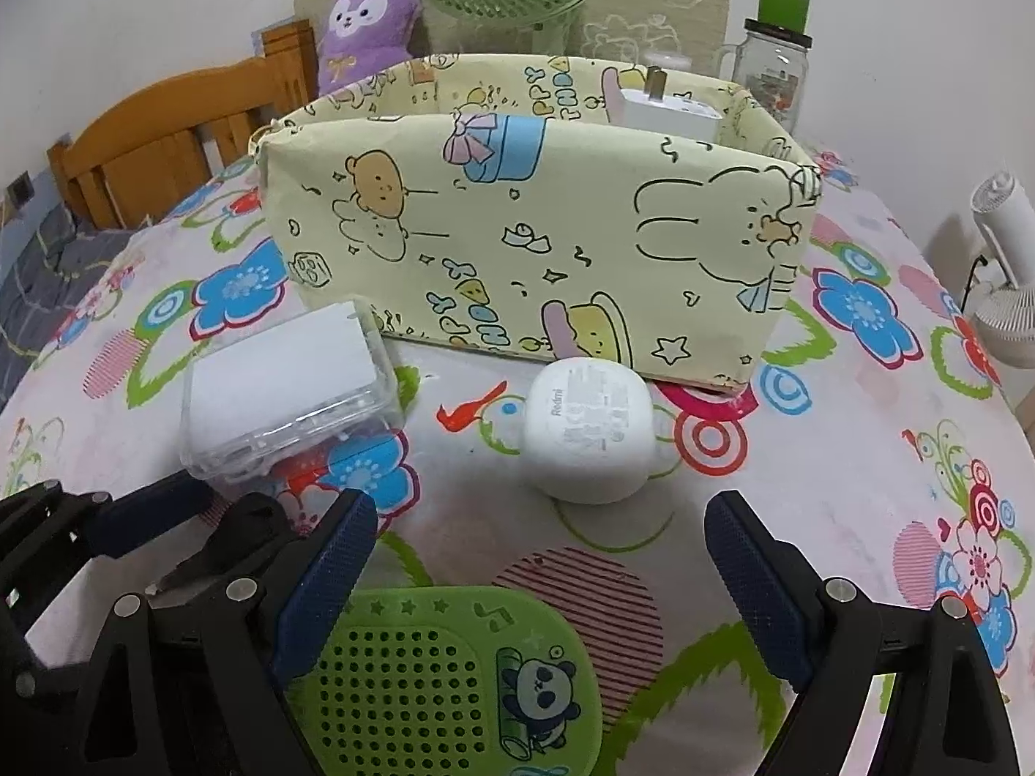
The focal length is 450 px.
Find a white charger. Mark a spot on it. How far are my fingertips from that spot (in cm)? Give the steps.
Where the fingertips would meet: pixel (543, 496), depth ≈ 12.9 cm
White charger: pixel (589, 441), depth ≈ 13.7 cm
Forward = object depth − fingertip depth = 13.7 − 12.9 = 0.8 cm
Right of the fingertips ≈ 1.4 cm
Down from the fingertips ≈ -1.5 cm
Total distance = √(forward² + right² + down²) = √(0.8² + 1.4² + (-1.5)²) = 2.2 cm
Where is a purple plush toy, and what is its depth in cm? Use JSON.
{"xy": [374, 11], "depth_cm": 37.6}
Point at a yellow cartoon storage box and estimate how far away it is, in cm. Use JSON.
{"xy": [471, 196], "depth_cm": 12.7}
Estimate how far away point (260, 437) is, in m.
0.129
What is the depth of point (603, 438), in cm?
13.7
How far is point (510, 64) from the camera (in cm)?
21.7
